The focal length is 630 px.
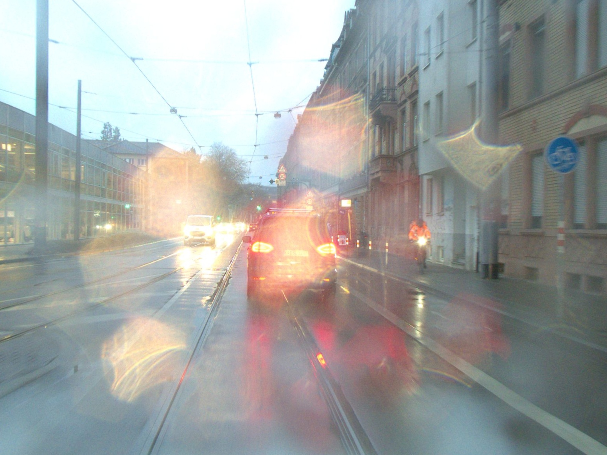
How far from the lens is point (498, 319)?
35.9ft

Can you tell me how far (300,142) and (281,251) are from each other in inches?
1648

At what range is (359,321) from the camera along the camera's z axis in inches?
465

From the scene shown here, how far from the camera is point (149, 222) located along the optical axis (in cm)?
7776

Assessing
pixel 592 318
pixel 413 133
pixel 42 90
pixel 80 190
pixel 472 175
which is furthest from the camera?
pixel 80 190

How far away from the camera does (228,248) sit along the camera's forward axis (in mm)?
11768

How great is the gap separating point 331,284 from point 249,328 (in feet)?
5.69

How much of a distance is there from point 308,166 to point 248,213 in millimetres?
41879

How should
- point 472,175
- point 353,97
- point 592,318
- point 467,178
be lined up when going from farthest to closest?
1. point 353,97
2. point 467,178
3. point 472,175
4. point 592,318

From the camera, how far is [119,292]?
13.7 meters

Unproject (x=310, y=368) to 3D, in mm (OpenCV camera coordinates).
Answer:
(136, 2493, 11758)

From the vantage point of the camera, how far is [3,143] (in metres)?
36.1

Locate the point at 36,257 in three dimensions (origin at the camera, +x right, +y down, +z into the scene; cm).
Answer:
(-1076, 114, 2524)

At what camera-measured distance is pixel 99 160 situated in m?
50.7

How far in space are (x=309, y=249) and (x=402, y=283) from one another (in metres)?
10.1

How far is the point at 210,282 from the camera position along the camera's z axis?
38.3 feet

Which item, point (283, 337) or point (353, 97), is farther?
point (353, 97)

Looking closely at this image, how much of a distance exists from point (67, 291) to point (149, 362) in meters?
7.48

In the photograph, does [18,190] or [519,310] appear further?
[18,190]

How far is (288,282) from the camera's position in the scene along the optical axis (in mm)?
11876

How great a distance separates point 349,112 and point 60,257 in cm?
2778

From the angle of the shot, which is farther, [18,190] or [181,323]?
[18,190]

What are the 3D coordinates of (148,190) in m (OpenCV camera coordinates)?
(-18.12, -4.14, 73.19)
